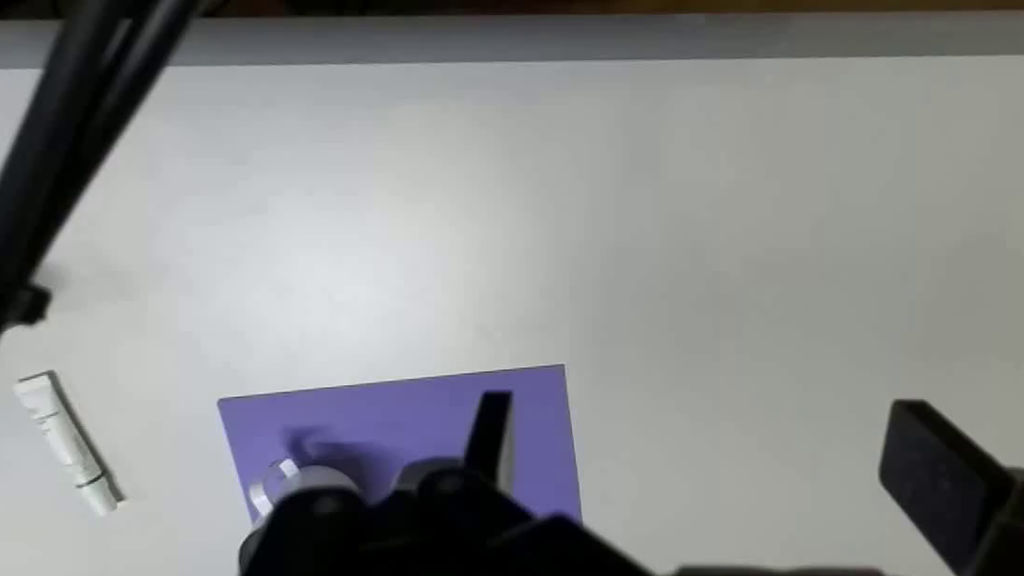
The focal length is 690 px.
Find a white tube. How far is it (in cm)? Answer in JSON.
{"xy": [67, 442], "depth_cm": 64.0}
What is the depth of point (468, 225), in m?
0.597
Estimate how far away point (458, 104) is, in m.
0.564
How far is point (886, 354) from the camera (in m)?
0.673
